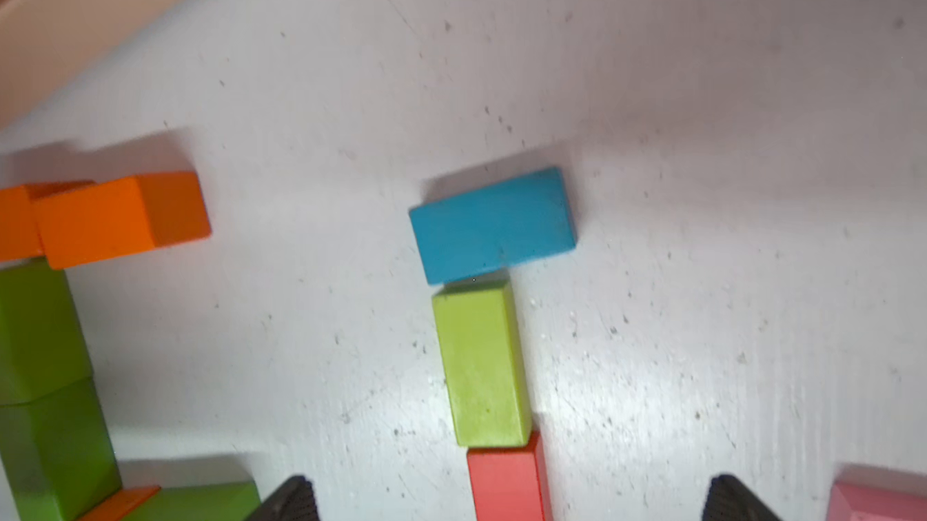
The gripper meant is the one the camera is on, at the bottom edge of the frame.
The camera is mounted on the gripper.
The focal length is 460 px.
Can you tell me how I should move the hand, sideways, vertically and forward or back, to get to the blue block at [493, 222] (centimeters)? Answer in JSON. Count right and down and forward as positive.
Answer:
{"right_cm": -1.1, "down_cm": -1.5, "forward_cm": 9.4}
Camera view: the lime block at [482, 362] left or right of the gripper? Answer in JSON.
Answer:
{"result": "left"}
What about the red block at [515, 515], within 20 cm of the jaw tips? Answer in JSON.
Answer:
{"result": true}
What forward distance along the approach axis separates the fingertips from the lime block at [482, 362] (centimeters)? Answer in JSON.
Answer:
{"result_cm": 8.1}
